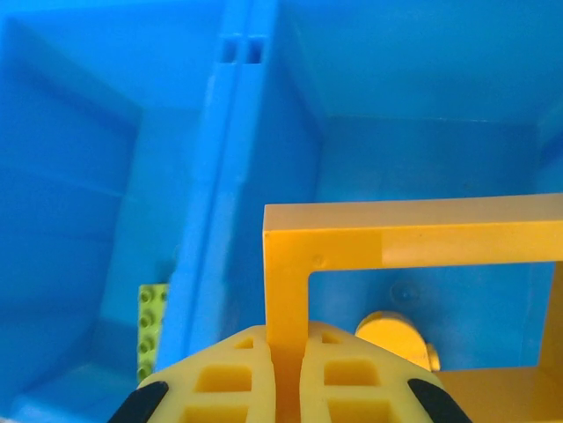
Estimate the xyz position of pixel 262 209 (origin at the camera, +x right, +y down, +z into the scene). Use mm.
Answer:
(-8, -1, 144)

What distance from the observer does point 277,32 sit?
0.439ft

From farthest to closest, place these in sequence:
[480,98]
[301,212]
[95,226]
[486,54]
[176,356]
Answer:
[95,226], [480,98], [486,54], [176,356], [301,212]

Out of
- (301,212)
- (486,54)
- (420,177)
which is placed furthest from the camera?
(420,177)

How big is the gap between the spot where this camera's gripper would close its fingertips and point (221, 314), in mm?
35

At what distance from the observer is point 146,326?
0.225 meters

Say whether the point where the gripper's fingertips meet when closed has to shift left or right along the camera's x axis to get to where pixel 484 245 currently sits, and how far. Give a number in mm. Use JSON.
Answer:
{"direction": "right", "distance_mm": 42}

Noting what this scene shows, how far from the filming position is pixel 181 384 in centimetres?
6.3

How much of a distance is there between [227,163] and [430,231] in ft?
0.257

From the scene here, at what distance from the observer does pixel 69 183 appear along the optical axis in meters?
0.225

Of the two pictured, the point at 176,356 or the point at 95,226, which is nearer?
the point at 176,356

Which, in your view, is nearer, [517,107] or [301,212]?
[301,212]

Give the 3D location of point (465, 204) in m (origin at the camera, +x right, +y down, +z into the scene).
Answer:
(0.044, -0.002, 0.082)

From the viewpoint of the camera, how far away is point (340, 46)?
154 millimetres

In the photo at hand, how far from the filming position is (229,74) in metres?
0.132

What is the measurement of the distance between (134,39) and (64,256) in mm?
146

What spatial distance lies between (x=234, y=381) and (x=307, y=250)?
3.1 cm

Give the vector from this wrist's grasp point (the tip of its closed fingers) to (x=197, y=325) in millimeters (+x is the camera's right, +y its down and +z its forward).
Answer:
(-31, 4, 26)

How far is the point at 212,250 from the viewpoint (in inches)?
4.83

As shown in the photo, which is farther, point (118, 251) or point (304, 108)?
point (118, 251)

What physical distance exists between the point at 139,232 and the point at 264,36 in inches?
7.33

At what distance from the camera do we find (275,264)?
7.4 centimetres

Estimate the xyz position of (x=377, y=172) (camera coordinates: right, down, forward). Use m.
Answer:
(0.059, -0.025, 0.215)

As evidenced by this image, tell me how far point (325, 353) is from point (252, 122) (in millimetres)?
86

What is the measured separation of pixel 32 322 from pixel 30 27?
0.172 meters

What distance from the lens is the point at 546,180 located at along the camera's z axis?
0.592ft

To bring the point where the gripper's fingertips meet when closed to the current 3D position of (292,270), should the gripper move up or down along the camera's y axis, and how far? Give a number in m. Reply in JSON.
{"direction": "up", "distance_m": 0.023}
